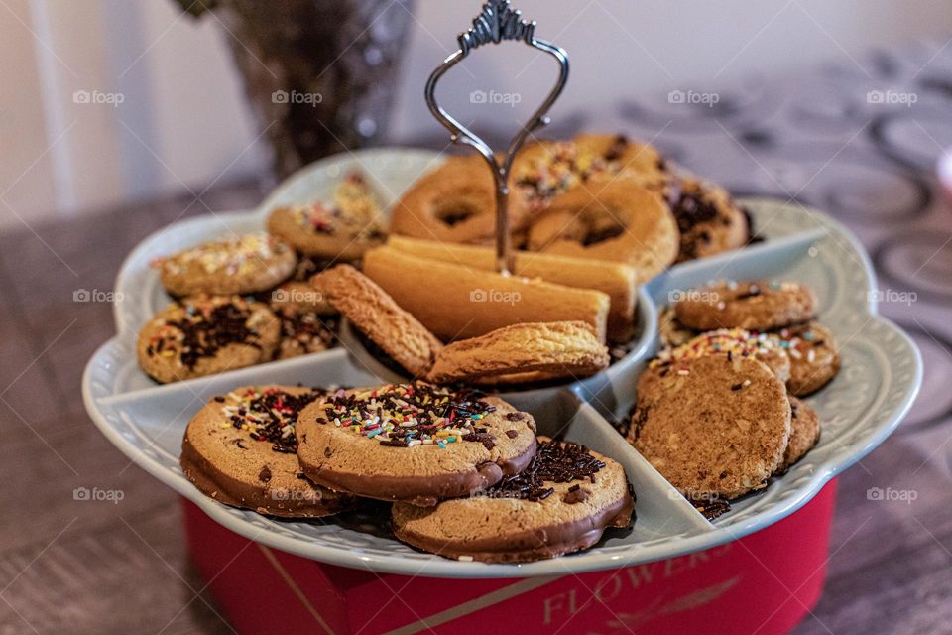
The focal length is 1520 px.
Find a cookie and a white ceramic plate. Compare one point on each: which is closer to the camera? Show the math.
Cookie: at (526, 510), depth ≈ 40.1 cm
White ceramic plate: at (565, 411), depth ≈ 46.0 cm
Compare the depths: 40.1 < 46.0
Closer: cookie
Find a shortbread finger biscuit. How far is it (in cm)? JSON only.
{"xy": [547, 272], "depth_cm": 50.0}
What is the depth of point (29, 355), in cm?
59.1
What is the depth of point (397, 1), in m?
0.63
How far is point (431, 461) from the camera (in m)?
0.40
